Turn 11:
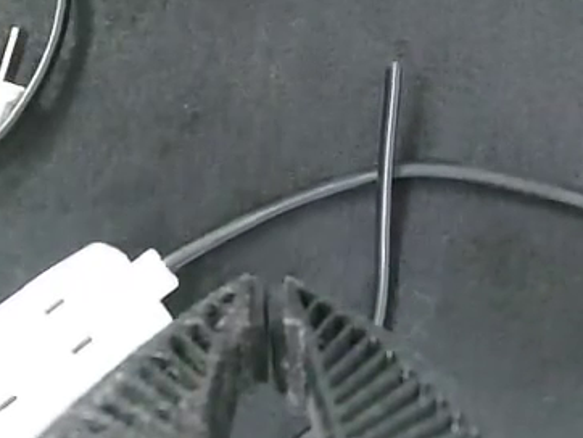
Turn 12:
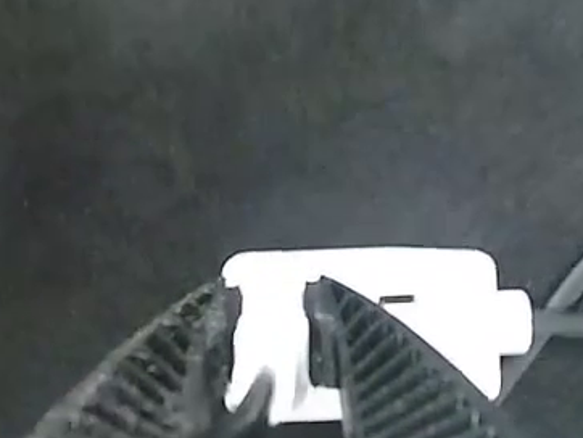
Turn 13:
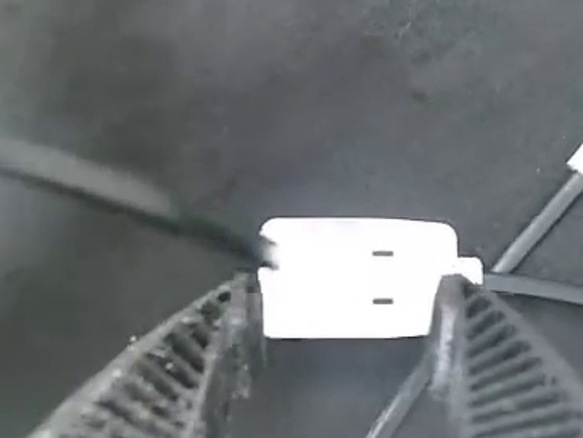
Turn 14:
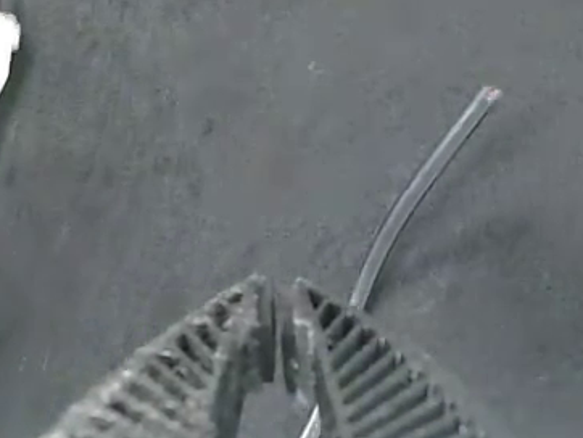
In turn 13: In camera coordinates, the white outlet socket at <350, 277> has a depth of 164 mm.
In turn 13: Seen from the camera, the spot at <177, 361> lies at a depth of 108 mm.
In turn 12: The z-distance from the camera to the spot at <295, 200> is 147 mm.
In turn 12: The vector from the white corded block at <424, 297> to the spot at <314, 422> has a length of 37 mm.
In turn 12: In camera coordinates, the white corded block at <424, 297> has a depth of 130 mm.
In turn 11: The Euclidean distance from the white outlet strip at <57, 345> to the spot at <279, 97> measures 84 mm.
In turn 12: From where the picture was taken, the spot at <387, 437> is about 93 mm away.
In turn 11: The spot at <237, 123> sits 197 mm from the camera.
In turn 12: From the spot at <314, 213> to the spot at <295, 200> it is 5 mm.
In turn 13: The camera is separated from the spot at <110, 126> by 207 mm.
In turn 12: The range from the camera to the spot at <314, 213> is 147 mm.
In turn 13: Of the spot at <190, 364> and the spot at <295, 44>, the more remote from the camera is the spot at <295, 44>.
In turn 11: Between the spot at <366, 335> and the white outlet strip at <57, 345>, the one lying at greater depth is the white outlet strip at <57, 345>.
